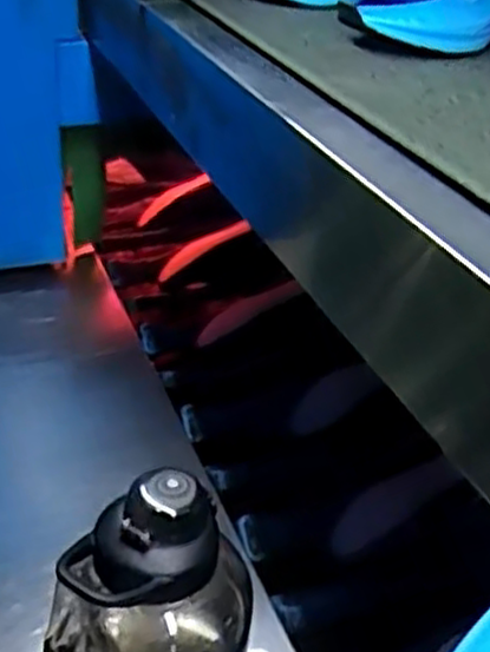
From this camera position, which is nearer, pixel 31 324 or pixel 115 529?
pixel 115 529

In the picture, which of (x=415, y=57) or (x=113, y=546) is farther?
(x=415, y=57)

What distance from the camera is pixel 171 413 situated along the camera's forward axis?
0.893m

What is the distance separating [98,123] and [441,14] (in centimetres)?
45.5

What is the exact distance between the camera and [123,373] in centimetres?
93.0

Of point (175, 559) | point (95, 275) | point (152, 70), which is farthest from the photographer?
point (95, 275)

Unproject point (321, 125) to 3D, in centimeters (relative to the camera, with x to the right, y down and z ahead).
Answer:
(4.6, -12.2, 51.1)

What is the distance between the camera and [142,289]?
3.791 feet

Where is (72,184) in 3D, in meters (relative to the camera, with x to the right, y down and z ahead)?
(-0.226, -0.186, 1.105)

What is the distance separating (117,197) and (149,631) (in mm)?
851

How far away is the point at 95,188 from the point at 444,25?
0.557m

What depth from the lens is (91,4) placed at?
0.879 meters

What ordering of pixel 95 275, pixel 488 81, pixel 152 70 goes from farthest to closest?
1. pixel 95 275
2. pixel 152 70
3. pixel 488 81

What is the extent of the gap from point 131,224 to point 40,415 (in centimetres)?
44.5

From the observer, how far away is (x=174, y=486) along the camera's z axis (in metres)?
0.506

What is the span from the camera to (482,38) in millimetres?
688

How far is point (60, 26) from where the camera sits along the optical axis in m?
0.944

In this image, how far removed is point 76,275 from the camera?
109.6 centimetres

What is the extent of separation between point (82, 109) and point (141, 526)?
2.189 ft

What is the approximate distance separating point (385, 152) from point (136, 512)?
0.830ft

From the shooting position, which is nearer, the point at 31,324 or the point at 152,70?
the point at 152,70

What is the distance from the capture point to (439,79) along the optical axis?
2.043ft

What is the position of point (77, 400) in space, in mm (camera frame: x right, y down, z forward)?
(-179, 79, 900)
